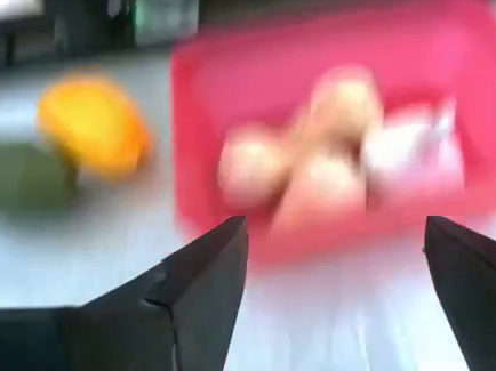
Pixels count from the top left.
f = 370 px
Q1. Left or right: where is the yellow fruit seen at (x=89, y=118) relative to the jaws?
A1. Left

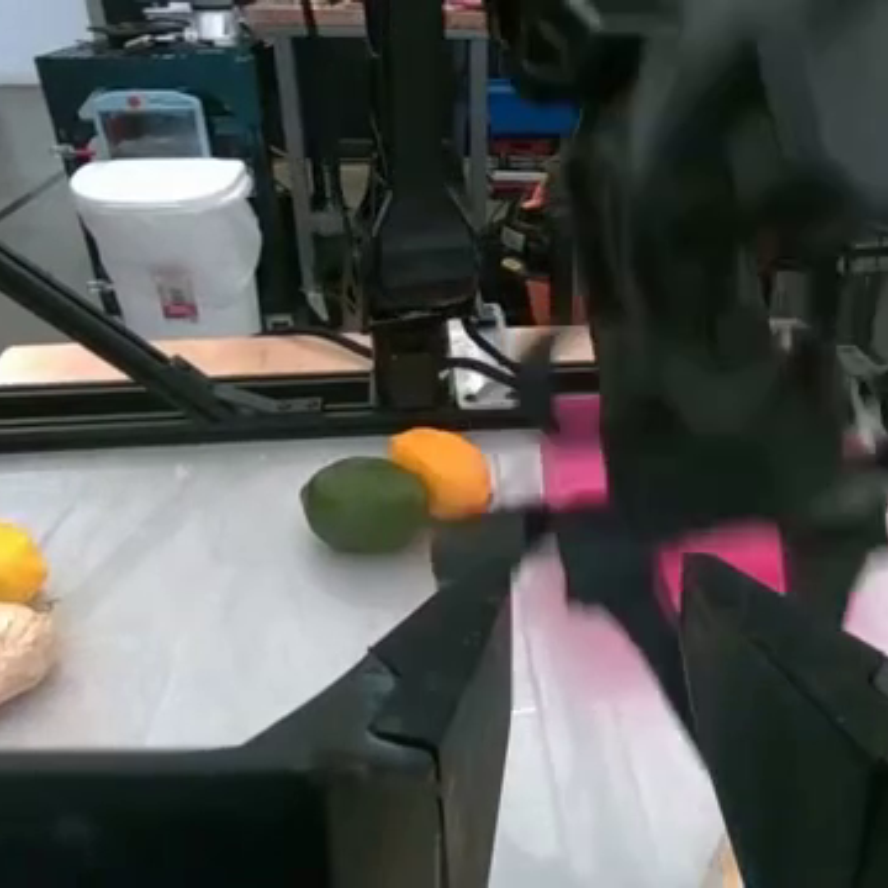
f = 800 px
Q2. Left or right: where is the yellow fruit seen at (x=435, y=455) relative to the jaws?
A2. Left

